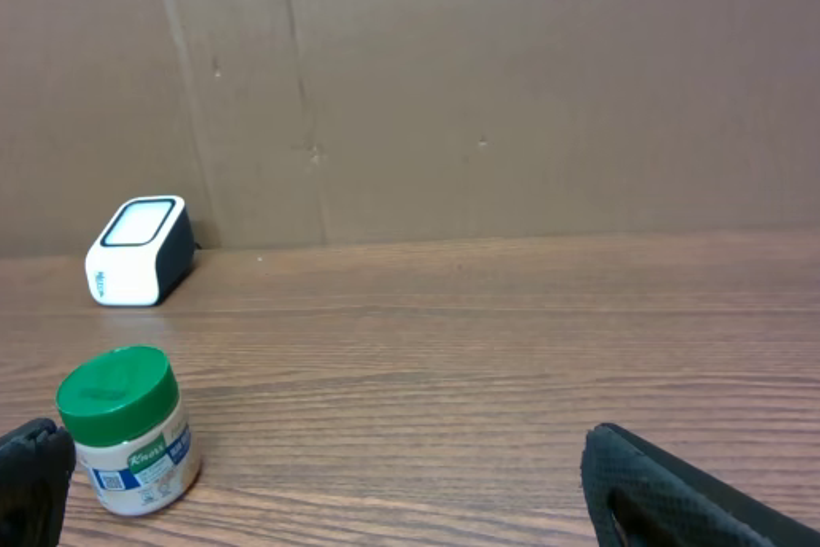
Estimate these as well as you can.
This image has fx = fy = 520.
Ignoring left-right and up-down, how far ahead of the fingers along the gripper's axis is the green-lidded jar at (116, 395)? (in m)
0.161 m

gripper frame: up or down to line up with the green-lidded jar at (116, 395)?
down

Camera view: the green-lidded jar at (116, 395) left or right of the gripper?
left

